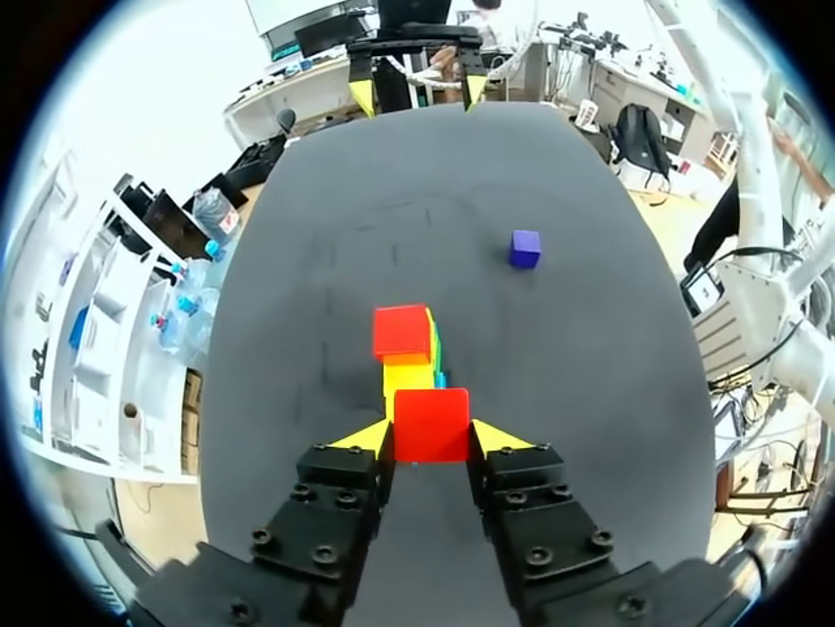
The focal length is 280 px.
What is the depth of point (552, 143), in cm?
40.8
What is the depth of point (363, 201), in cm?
38.4
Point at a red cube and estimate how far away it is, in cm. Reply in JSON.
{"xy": [431, 421], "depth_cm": 10.4}
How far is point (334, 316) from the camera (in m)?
0.307
